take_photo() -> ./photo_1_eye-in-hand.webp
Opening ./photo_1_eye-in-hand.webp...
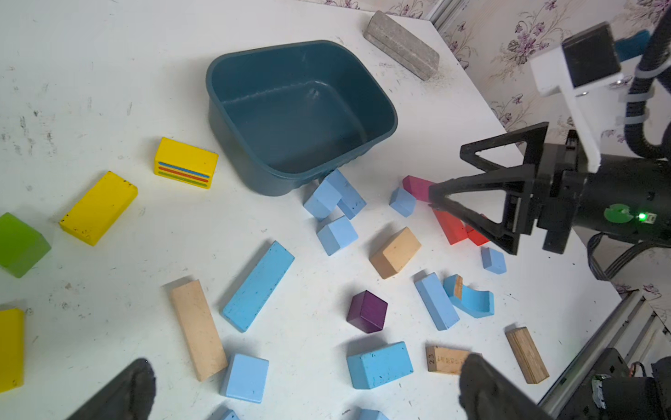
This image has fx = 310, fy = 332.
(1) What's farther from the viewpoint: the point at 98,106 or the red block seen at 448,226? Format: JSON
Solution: {"value": "red block seen at 448,226"}
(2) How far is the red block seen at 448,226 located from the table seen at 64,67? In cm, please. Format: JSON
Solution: {"value_cm": 51.9}
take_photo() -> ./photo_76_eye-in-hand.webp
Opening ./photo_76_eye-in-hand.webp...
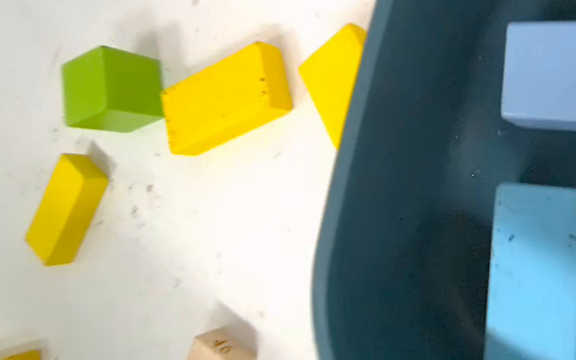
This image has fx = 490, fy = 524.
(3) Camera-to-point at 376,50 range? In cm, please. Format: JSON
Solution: {"value_cm": 13.3}
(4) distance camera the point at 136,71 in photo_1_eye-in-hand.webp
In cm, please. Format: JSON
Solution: {"value_cm": 34.4}
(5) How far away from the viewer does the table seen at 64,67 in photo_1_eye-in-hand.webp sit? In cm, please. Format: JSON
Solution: {"value_cm": 30.5}
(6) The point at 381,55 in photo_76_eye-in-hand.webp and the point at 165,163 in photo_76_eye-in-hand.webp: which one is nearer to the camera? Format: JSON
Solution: {"value": "point at 381,55 in photo_76_eye-in-hand.webp"}
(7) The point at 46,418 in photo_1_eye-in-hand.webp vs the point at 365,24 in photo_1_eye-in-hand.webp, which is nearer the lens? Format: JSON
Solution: {"value": "point at 46,418 in photo_1_eye-in-hand.webp"}
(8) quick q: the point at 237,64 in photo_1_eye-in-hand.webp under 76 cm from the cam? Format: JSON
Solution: {"value": true}
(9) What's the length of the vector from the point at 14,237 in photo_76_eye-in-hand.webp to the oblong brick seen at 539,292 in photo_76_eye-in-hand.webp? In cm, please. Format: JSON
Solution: {"value_cm": 31.1}
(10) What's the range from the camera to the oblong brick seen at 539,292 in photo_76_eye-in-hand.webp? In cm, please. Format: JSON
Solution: {"value_cm": 13.6}
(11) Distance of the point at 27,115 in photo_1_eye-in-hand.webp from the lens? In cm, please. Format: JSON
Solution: {"value_cm": 27.0}
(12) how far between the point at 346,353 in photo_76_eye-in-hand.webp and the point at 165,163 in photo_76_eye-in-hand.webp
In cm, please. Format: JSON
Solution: {"value_cm": 16.9}
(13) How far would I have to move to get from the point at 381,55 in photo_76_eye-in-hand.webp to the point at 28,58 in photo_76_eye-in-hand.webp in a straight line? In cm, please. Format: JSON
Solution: {"value_cm": 28.3}
